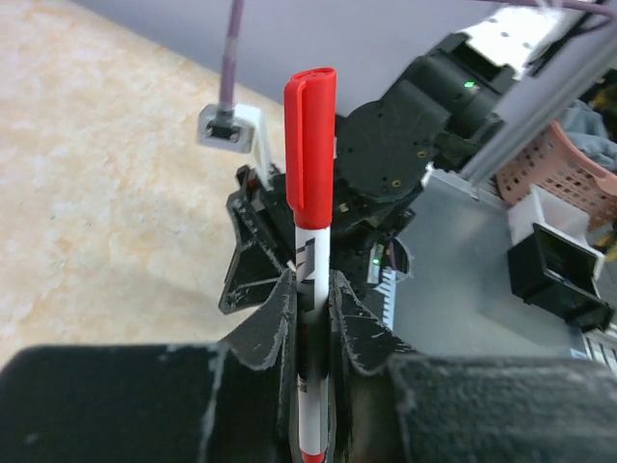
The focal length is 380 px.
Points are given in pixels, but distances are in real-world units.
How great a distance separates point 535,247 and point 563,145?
0.699ft

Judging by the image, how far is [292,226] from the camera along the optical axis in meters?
0.28

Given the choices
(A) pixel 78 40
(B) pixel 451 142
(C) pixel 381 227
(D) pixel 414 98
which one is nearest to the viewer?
(D) pixel 414 98

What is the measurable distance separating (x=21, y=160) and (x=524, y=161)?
85.1 centimetres

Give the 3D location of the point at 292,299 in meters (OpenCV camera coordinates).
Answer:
(-0.006, 0.020, 0.112)

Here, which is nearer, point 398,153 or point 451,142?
point 398,153

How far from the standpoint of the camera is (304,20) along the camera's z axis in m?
0.64

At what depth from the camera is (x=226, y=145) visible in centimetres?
27.3

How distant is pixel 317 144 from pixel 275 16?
65.5cm

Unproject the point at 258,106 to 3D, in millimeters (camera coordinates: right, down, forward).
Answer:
(-99, -228, 683)

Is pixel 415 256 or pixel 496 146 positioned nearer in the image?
pixel 415 256

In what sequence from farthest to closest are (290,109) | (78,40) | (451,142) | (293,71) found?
1. (293,71)
2. (78,40)
3. (451,142)
4. (290,109)

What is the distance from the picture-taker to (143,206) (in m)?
0.47

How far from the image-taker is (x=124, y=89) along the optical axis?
577 mm

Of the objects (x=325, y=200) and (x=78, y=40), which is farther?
(x=78, y=40)

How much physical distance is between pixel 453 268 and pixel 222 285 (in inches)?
15.25

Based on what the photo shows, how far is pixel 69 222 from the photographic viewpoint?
0.42 metres

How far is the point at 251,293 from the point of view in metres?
0.32

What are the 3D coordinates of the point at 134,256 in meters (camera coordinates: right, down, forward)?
(-0.206, 0.028, 0.431)

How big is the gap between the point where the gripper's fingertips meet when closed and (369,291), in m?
0.39

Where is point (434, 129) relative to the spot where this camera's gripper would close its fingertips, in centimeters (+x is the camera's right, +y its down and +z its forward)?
(6.7, -7.7, 6.2)

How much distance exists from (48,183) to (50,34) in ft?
1.00

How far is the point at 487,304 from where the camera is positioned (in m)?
0.61

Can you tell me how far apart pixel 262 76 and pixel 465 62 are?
0.52m

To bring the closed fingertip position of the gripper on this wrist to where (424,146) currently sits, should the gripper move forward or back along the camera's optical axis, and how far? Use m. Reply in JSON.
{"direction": "forward", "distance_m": 0.063}

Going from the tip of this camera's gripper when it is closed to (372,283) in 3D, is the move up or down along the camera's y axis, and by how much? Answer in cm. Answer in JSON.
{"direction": "down", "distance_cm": 5.4}

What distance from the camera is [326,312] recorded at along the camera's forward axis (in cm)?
11.9
